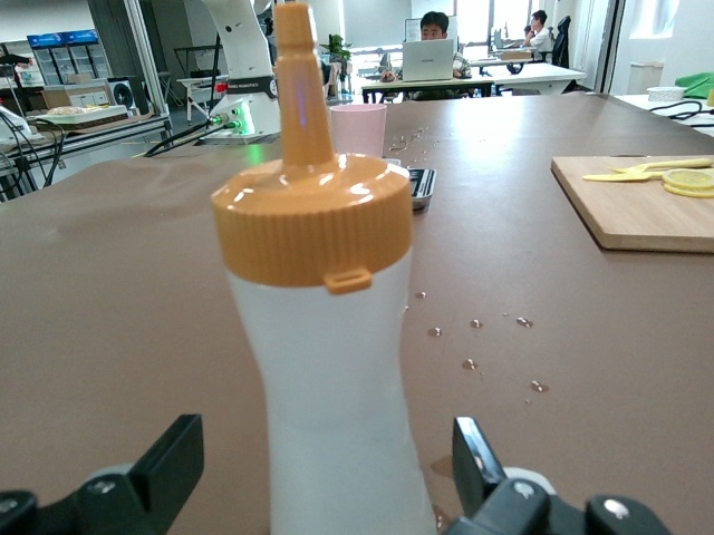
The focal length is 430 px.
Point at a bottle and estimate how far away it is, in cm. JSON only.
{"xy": [325, 336], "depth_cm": 10.6}
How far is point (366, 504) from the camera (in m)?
0.133
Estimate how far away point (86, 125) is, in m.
1.686
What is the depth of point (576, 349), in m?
0.288
